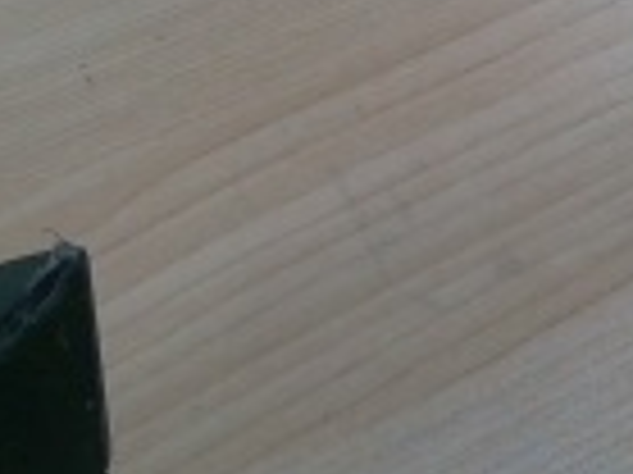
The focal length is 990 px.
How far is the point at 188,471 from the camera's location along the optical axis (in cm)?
17.4

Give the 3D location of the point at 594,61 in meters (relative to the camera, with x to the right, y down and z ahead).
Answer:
(0.060, -0.038, 0.206)

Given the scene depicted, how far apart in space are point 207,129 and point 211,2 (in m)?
0.043

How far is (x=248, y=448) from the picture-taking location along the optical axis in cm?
17.4

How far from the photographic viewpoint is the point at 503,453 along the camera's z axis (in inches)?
6.34

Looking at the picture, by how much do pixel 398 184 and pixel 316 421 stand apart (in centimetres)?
5.3

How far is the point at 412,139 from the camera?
0.206 m

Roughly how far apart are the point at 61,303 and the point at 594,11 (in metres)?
0.160

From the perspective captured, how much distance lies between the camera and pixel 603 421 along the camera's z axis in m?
0.159

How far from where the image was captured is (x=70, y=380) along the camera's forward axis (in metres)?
0.093

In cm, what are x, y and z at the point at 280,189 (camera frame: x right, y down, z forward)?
(-0.7, -1.0, 20.7)

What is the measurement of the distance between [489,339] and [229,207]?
0.063 metres

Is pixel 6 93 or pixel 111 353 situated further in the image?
pixel 6 93

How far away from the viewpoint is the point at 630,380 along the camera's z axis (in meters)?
0.162

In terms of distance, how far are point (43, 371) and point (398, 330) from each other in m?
0.100

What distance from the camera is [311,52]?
0.228 meters

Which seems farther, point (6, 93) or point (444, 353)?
point (6, 93)

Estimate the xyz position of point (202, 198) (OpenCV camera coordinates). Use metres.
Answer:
(-0.023, -0.008, 0.210)

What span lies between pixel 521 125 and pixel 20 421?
139 mm

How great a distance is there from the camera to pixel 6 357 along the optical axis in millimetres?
81
